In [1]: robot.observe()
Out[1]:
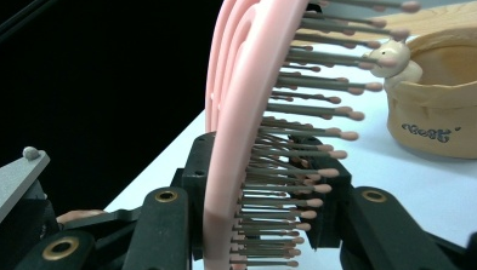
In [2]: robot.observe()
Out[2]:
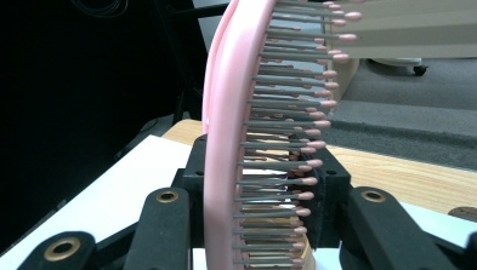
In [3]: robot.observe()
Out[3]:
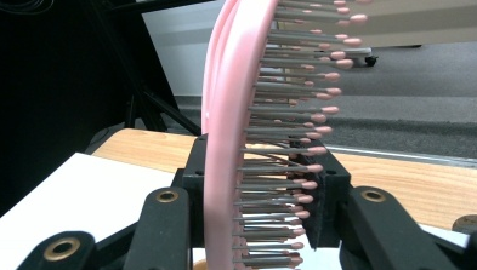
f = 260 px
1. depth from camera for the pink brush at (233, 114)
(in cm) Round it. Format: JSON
{"estimate_cm": 7}
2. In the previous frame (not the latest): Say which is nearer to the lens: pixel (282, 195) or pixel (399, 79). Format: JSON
{"estimate": "pixel (282, 195)"}
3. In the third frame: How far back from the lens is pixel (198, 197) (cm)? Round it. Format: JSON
{"estimate_cm": 8}
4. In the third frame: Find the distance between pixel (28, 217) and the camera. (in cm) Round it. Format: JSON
{"estimate_cm": 35}
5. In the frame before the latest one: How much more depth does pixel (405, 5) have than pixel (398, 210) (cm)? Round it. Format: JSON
{"estimate_cm": 100}
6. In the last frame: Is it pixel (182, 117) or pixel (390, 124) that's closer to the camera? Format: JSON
{"estimate": "pixel (390, 124)"}
